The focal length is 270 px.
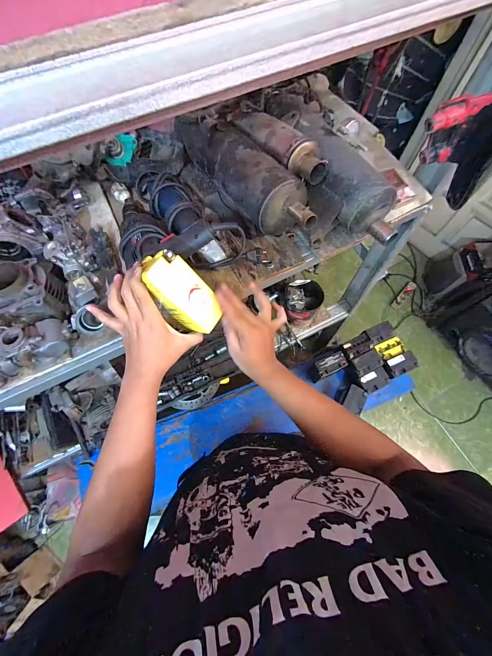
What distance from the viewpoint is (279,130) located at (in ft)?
1.810

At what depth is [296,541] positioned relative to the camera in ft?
0.764

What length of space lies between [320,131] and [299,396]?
0.547m

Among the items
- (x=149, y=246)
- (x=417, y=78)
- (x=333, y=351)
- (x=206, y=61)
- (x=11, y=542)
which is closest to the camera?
(x=206, y=61)

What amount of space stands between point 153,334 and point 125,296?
0.068m

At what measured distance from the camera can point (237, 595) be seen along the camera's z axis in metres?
0.206

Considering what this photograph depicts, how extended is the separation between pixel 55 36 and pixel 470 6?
364 millimetres

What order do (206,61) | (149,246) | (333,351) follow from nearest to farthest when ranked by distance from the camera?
1. (206,61)
2. (149,246)
3. (333,351)

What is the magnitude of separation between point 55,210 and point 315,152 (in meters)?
0.561

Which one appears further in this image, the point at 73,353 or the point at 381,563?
the point at 73,353

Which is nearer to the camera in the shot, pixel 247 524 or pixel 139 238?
pixel 247 524

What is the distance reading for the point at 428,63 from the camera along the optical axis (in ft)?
4.253

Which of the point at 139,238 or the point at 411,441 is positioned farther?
the point at 411,441

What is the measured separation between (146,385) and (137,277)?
0.517ft

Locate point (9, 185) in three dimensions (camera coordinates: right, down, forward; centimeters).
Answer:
(-54.0, -32.5, 62.3)

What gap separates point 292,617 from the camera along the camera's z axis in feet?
0.589

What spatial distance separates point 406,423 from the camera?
142.0 centimetres

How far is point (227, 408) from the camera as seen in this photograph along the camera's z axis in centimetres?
105.5

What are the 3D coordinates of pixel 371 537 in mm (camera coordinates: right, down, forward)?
(105, 175, 228)

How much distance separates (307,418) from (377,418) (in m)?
1.206

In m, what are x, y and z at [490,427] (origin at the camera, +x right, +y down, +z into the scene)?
(1.242, 0.506, 1.385)

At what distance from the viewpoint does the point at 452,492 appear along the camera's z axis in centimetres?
34.6

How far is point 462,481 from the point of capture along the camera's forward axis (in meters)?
0.343
